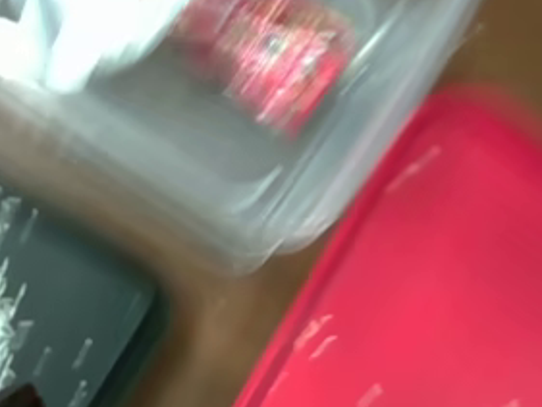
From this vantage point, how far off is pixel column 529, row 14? 38.2 centimeters
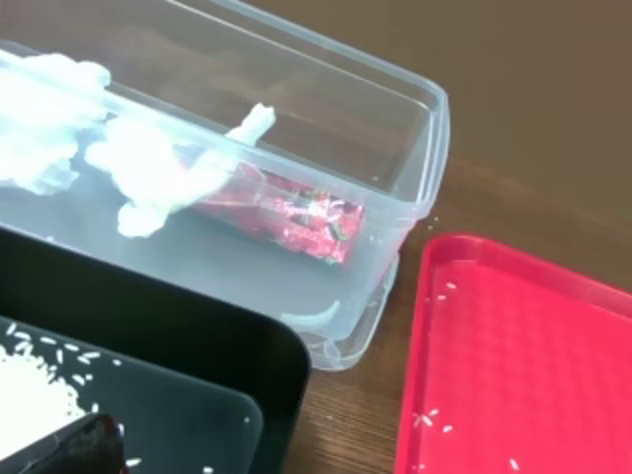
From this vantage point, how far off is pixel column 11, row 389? 28.7 centimeters
